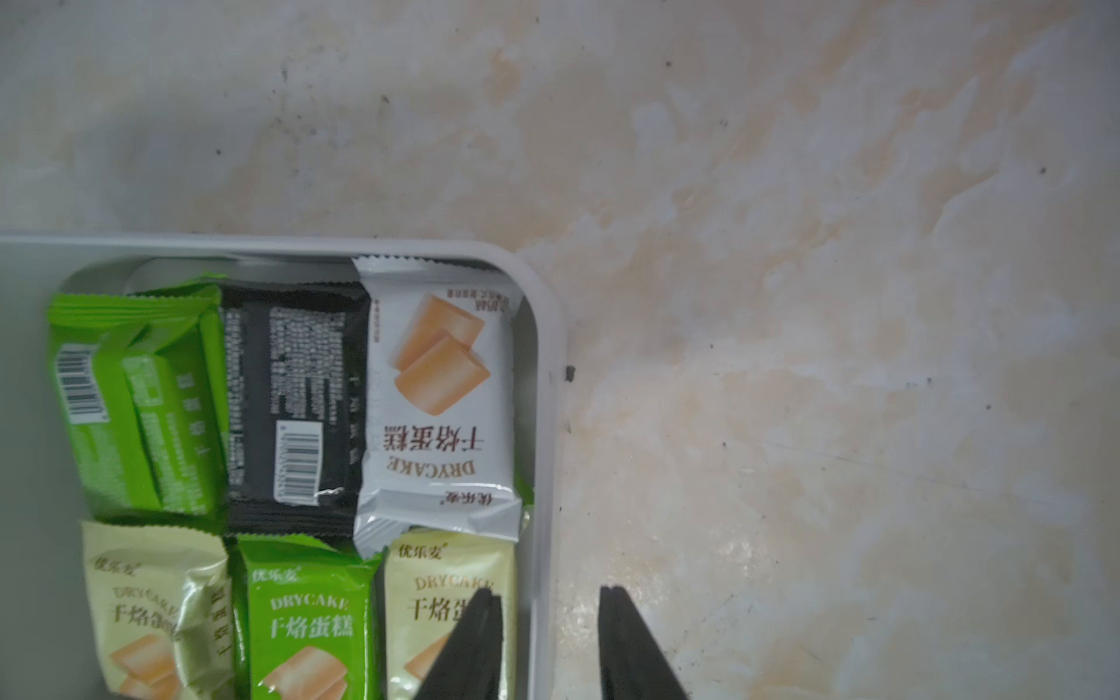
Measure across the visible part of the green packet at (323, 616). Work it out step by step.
True span ≈ 4.4 cm
Edges: (248, 618), (376, 616)
Span in the image = √((376 − 248)² + (618 − 616)²) = 128 px
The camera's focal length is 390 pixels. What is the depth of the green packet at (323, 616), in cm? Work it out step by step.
Depth = focal length × true span ÷ span in the image = 390 × 4.4 ÷ 128 = 13.4 cm
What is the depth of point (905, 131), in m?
0.13
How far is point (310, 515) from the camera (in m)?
0.13
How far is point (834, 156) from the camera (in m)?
0.13
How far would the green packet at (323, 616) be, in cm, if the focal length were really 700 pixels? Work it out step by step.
Depth = focal length × true span ÷ span in the image = 700 × 4.4 ÷ 128 = 24.1 cm
